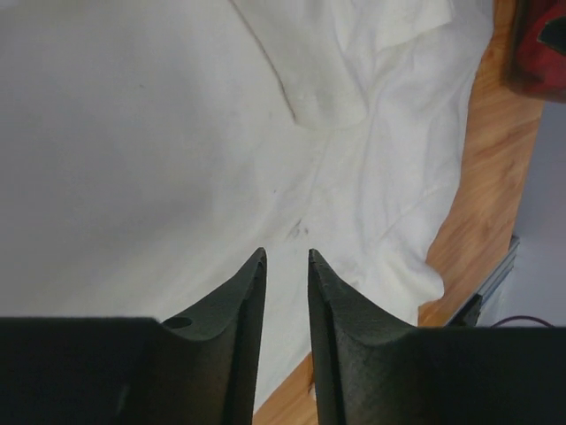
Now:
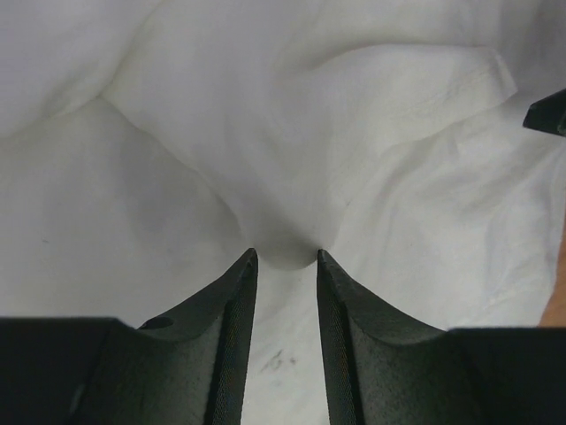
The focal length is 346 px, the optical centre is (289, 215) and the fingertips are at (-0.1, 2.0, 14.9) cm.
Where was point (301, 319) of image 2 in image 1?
[315, 192]
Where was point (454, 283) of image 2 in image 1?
[405, 174]
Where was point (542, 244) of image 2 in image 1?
[454, 148]
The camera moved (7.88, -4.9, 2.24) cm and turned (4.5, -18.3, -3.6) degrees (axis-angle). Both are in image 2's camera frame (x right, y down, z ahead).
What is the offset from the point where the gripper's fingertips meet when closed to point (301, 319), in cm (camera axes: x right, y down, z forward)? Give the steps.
In image 1: (315, 192)
Lens distortion: small
Without the rotation = (315, 192) rotated by (-4.5, 18.3, 3.6) degrees = (433, 224)
Shift in x = 433 − 301 = 132 px
Pixels from centre = 433 − 289 = 144 px
Depth = (focal length × move right − pixels from centre × move ahead) / shift = (346 × 7.88 − 144 × 2.24) / 132 = (2726.48 − 322.56) / 132 = 2403.92 / 132 = 18.2 cm
Right of the camera = (x − centre x) × depth / focal length = (301 − 289) × 18.2 / 346 = 0.6 cm
Down from the camera = (y − centre y) × depth / focal length = (319 − 215) × 18.2 / 346 = 5.5 cm
Offset = (right, down, depth) − fingertips = (0.6, 5.5, 18.2) − (-0.1, 2.0, 14.9) = (0.7, 3.5, 3.3) cm
Would the fingertips close on that exact spot? no
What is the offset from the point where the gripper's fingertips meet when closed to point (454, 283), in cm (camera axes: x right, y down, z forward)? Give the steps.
In image 1: (405, 174)
Lens distortion: small
Without the rotation = (405, 174) rotated by (-4.5, 18.3, 3.6) degrees = (549, 209)
Shift in x = 549 − 454 = 95 px
Pixels from centre = 549 − 289 = 260 px
Depth = (focal length × move right − pixels from centre × move ahead) / shift = (346 × 7.88 − 260 × 2.24) / 95 = (2726.48 − 582.4) / 95 = 2144.08 / 95 = 22.6 cm
Right of the camera = (x − centre x) × depth / focal length = (454 − 289) × 22.6 / 346 = 10.8 cm
Down from the camera = (y − centre y) × depth / focal length = (283 − 215) × 22.6 / 346 = 4.4 cm
Offset = (right, down, depth) − fingertips = (10.8, 4.4, 22.6) − (-0.1, 2.0, 14.9) = (10.9, 2.4, 7.7) cm
Would the fingertips close on that exact spot? no
